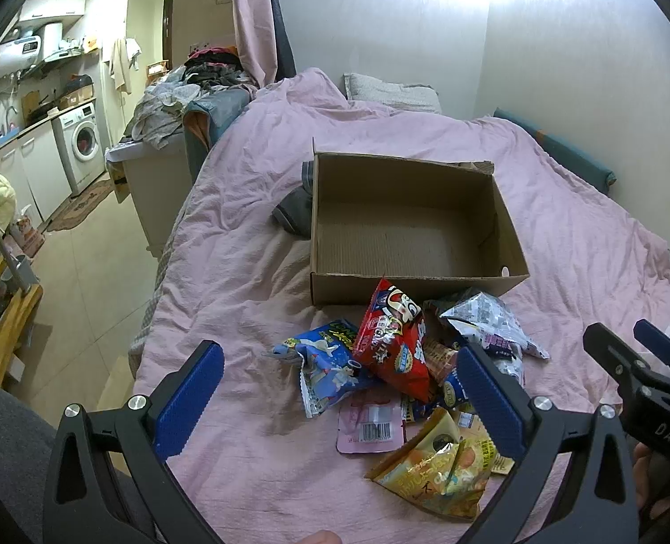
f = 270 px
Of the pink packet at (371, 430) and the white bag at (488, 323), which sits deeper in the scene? the white bag
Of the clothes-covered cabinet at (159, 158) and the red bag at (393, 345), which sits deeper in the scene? the clothes-covered cabinet
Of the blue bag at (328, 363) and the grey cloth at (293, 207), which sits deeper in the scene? the grey cloth
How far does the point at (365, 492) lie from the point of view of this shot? 176 mm
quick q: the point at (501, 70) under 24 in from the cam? no
